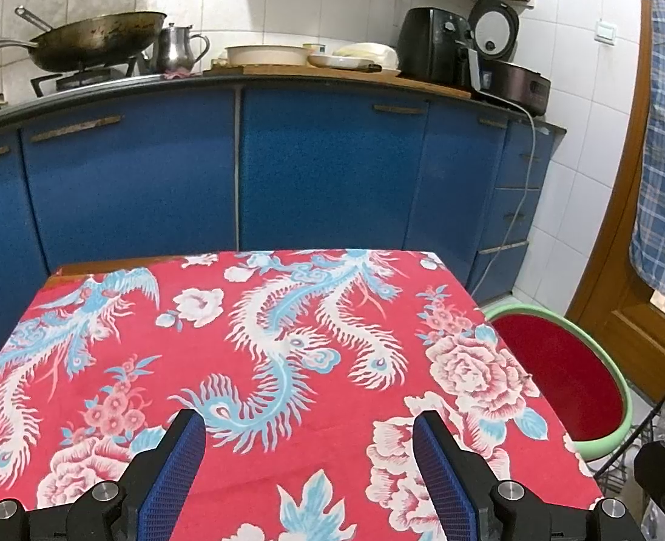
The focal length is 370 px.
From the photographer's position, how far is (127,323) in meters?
0.361

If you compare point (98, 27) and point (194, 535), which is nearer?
point (194, 535)

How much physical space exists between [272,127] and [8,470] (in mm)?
659

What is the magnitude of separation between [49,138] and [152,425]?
495mm

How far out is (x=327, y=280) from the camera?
18.33 inches

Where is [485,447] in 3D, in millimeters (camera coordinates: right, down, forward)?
(128, 140, 263)

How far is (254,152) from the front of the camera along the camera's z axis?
2.196ft

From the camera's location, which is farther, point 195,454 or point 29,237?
point 29,237

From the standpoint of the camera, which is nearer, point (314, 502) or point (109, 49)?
point (314, 502)

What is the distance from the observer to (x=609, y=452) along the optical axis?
28.6cm

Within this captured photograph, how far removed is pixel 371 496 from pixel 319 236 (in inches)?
26.37

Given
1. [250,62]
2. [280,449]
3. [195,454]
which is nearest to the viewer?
[195,454]

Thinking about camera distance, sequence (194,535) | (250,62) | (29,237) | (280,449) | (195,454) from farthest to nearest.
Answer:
(250,62) → (29,237) → (280,449) → (194,535) → (195,454)

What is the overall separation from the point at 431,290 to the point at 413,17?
3.343 feet

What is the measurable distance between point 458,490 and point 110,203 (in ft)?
2.151

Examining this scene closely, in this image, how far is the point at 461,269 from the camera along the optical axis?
1.252 meters

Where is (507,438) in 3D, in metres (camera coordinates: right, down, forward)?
(0.151, 0.137, 0.270)

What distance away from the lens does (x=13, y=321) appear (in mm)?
509

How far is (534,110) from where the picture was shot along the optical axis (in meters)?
1.105

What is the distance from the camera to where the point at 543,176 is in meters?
1.303

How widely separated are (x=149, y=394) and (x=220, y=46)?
105.5cm

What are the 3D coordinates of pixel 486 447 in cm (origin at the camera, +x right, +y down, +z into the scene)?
(12.8, 14.0, 26.3)

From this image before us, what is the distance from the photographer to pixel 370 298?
1.442 ft
